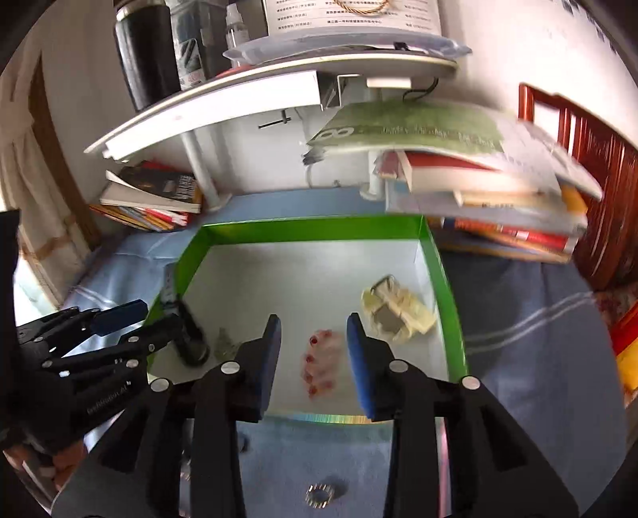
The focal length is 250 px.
1. Estimate how far from the lens the surface at (188, 77) is. Use centimeters. Number only.
23.6
2. Where along the depth axis is the surface at (524, 246), counting from the camera, in centimeters? Number only.
24.5
3. Given 60 centimeters, is the surface at (388, 214) nearer the camera than that? Answer yes or no.
yes
4. Is it more than 60 centimeters from the camera to the surface at (209, 339)? Answer yes or no.
no
5. Between the surface at (268, 254) and the surface at (395, 330), how far is it, in centimeters? Number only.
18.0
6. Quick one: depth of the surface at (395, 330), in centimeters? Number only.
21.7
7. Between the surface at (508, 224) and the surface at (268, 254), how much farther out is the latter, in centimeters? Number only.
9.1
8. If you measured straight from the surface at (388, 214) to the surface at (508, 224) with a ruler, what would you get, in centimeters? Number only.
14.9
